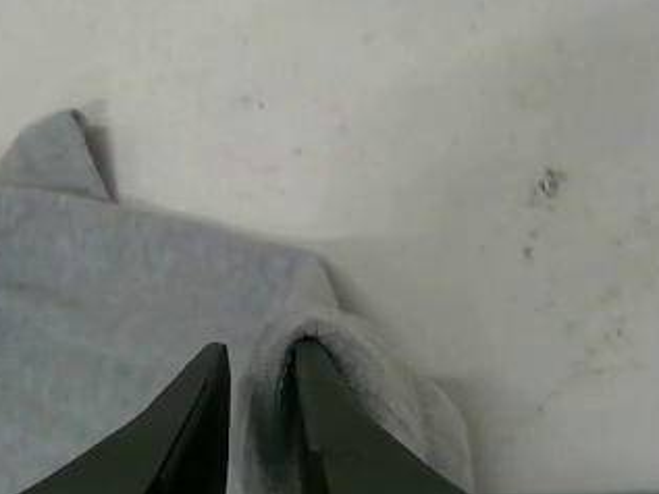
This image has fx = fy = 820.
How far does the camera sit from the point at (x=134, y=335)?

The distance between the camera and the point at (x=134, y=335) comes out to 29.4 cm.

Between the point at (x=578, y=262) and the point at (x=290, y=194), how much farther out is the latter?

The distance from the camera to the point at (x=290, y=194) minus the distance to the point at (x=578, y=262) comes out to 6.1 cm.

Range to the point at (x=593, y=333)?

The point at (x=593, y=333) is at a depth of 20.6 cm.

how far is it the point at (x=593, y=333) to the point at (x=541, y=461)

The Euclidean distance from the point at (x=593, y=333) to the point at (x=541, y=461) measures 3.6 cm.

If you stretched a string from the point at (x=427, y=339) straight to the point at (x=578, y=262), how long would it be?

As the crow flies, the point at (x=427, y=339) to the point at (x=578, y=262) is 4.8 cm.

Need depth of the point at (x=427, y=339) from the camera.

The range from the camera to the point at (x=427, y=339) is 23.4 cm.

